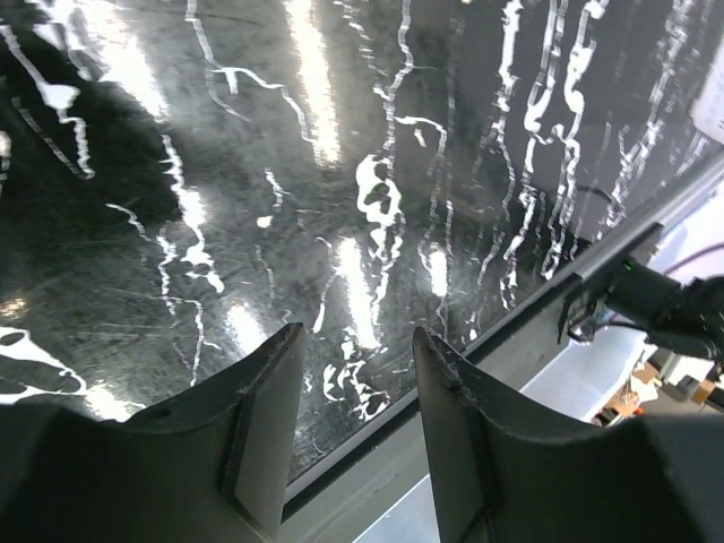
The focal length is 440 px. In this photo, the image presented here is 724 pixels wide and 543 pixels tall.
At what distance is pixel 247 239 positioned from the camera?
0.613 feet

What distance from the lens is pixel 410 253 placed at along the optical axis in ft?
0.86

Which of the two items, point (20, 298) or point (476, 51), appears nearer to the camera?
point (20, 298)

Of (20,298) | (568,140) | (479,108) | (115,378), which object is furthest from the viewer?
(568,140)

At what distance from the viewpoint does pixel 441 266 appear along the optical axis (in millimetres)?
290

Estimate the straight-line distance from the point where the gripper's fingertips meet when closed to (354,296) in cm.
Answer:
10.1

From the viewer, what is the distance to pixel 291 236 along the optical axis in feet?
0.66

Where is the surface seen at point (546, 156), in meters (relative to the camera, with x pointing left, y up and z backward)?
(-0.128, 0.083, -0.307)

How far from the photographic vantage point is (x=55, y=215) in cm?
13.8

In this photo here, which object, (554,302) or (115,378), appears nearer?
(115,378)

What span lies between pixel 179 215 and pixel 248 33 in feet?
0.22

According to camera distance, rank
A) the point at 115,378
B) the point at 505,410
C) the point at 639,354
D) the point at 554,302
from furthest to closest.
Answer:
the point at 639,354
the point at 554,302
the point at 115,378
the point at 505,410

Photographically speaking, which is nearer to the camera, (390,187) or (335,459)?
(390,187)

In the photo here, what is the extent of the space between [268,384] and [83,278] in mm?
98

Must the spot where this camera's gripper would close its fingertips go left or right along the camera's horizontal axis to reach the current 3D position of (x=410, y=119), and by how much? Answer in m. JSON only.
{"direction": "right", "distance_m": 0.024}

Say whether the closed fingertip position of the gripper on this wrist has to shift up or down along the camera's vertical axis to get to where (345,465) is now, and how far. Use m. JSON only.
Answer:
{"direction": "down", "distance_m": 0.130}

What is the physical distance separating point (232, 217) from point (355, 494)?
0.29m

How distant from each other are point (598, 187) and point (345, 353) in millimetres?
280

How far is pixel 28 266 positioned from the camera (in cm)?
14.0

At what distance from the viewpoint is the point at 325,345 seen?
0.834 feet

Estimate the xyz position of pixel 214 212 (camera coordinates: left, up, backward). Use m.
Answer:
(0.058, 0.025, -0.171)

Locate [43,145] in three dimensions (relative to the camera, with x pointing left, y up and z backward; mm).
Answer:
(94, 38, -127)

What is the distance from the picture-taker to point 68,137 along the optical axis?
0.427 ft

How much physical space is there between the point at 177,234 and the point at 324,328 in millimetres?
104

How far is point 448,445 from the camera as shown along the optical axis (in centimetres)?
9.5

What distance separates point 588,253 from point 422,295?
25.7 centimetres

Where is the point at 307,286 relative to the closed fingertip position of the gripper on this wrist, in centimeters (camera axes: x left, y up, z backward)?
(2.7, 1.4, -7.3)
